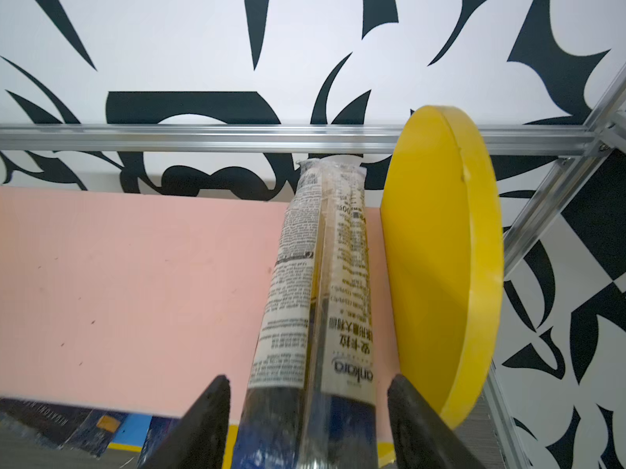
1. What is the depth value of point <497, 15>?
31.0 cm from the camera.
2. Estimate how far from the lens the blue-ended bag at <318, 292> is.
Depth: 18.2 cm.
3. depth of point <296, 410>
I'd estimate 13.8 cm.
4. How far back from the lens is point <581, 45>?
Approximately 32.4 cm.
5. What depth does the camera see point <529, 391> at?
I'd say 49.6 cm.
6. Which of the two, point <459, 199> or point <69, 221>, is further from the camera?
Farther: point <69, 221>
